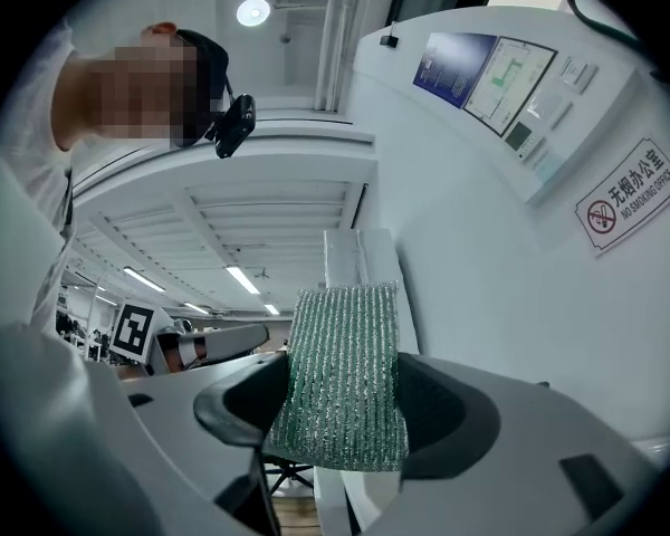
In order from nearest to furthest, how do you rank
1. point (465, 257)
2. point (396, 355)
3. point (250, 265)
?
point (396, 355)
point (465, 257)
point (250, 265)

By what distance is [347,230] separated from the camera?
0.869 meters

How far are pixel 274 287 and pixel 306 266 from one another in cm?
121.6

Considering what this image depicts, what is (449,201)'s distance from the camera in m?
0.536

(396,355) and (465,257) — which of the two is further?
(465,257)

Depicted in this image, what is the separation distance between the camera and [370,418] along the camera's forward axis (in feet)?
0.226

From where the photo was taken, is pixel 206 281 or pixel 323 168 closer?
pixel 323 168

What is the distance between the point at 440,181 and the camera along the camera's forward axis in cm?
57.0

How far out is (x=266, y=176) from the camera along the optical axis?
4.050 feet

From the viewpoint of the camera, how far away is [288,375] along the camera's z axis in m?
0.089

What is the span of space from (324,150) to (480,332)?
4.753ft

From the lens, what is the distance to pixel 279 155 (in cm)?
108.8

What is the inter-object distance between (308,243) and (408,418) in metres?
2.617

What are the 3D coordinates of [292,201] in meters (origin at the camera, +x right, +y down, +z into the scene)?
(-0.491, -0.759, 1.825)

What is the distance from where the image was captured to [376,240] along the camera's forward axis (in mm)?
849

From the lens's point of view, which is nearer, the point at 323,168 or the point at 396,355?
the point at 396,355

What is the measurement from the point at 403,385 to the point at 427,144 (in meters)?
0.917

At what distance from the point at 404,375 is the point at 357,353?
0.029 m

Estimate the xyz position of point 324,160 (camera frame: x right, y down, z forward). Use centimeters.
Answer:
(-8.4, -82.4, 116.3)

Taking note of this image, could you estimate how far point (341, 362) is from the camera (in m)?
0.091

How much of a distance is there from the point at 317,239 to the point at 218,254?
60.20 inches

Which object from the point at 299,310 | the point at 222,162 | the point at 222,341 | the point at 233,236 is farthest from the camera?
the point at 233,236

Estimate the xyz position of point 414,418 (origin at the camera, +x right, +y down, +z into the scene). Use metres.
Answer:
(0.038, 0.072, 0.059)
